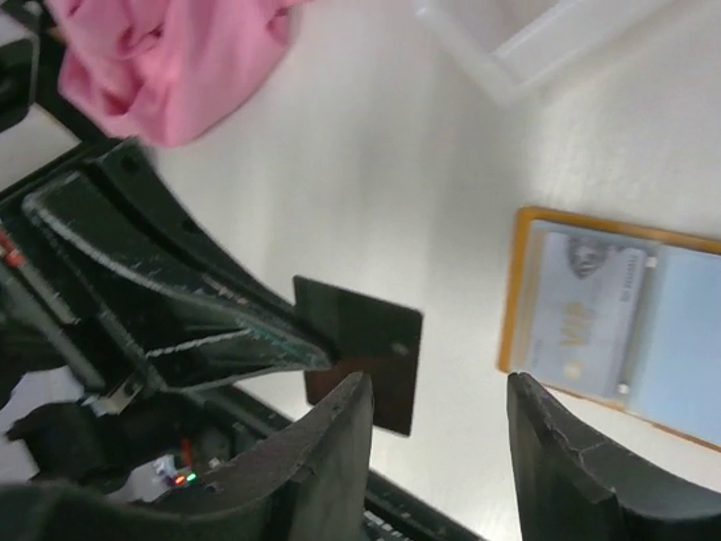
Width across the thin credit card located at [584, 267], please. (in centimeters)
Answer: I'd estimate 6.5 centimeters.
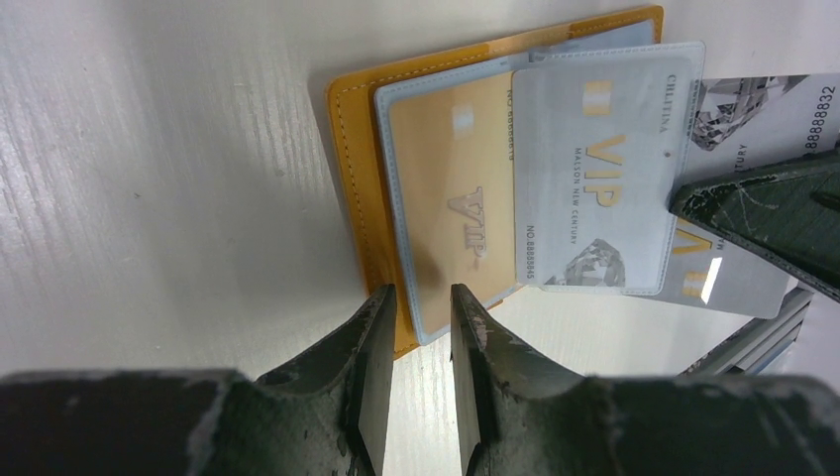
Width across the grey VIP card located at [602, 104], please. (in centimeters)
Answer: I'd estimate 5.5 centimeters.
